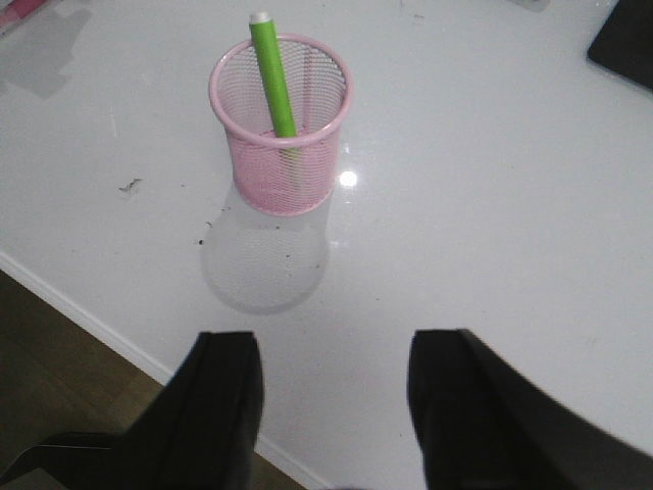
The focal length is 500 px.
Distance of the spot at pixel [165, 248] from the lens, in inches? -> The depth is 14.6 inches.
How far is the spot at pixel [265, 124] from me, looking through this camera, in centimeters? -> Roughly 39.5 centimeters.
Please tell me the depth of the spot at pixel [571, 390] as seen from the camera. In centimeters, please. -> 34.0 centimeters, roughly.
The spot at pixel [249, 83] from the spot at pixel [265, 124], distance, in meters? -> It comes to 0.048 meters.
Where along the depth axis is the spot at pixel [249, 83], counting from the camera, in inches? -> Roughly 13.8 inches from the viewpoint.
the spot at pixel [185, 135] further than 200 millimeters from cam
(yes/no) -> Yes.
